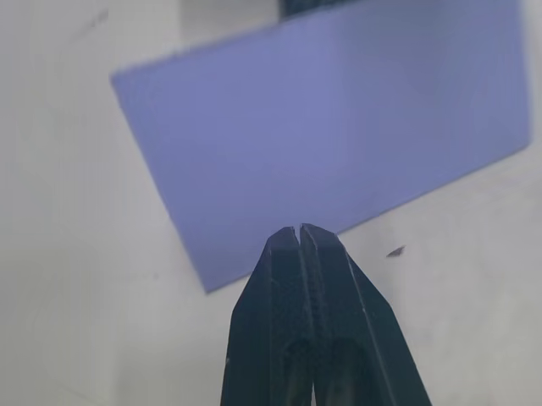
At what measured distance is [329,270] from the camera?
7.1cm

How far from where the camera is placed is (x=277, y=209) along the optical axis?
102mm

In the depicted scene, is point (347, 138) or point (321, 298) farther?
point (347, 138)

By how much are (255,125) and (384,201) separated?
53 millimetres

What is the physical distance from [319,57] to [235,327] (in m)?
0.080

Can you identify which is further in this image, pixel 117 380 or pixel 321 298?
pixel 117 380

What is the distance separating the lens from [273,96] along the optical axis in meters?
0.099

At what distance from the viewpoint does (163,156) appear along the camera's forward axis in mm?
95

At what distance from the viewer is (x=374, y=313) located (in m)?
0.064

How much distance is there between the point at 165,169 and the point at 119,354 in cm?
6.7

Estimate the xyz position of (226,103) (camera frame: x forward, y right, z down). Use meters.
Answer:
(0.097, -0.013, -0.028)

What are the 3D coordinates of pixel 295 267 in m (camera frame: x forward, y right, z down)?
(0.071, 0.005, 0.014)

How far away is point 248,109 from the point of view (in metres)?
0.098

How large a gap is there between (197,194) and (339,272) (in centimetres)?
4.8

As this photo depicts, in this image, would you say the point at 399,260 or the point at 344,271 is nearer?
the point at 344,271

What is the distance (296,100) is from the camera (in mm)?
100

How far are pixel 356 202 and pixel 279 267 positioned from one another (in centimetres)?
4.9

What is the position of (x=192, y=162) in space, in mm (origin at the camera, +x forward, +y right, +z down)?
(95, -23, -11)

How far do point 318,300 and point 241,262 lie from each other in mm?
40

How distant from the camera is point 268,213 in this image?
10.1 cm

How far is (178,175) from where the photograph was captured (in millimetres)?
96
